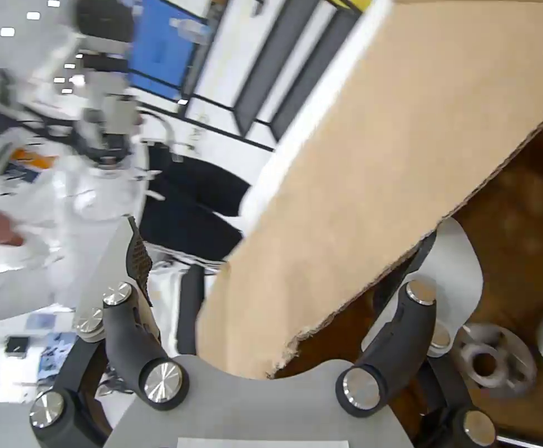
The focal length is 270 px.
<question>What depth does the camera see point column 107, row 193 at? Round it. Tell me briefly.</question>
<answer>That's 35 cm.</answer>
<question>I want the one farther from the camera, point column 132, row 376 or point column 305, row 13. Tell me briefly.</question>
<answer>Point column 305, row 13, I'd say.</answer>
<question>Does the camera see point column 64, row 390 from a shorter distance than point column 8, row 88?</question>
<answer>yep</answer>
